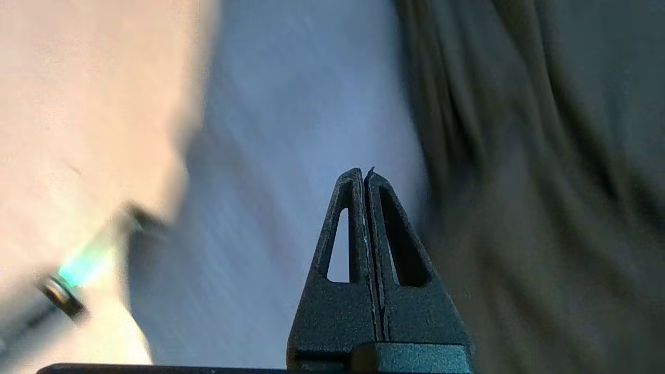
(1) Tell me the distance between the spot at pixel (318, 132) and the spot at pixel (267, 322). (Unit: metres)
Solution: About 0.119 metres, straight-line.
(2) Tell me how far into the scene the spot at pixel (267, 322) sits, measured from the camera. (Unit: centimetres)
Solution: Its depth is about 20.8 centimetres.
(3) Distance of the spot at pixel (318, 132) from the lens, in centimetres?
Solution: Around 19.2 centimetres.
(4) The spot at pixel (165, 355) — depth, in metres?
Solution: Somewhere near 0.212 metres.
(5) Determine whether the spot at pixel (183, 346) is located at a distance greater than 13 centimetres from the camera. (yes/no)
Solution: Yes.
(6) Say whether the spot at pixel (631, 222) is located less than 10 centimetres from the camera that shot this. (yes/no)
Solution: No.
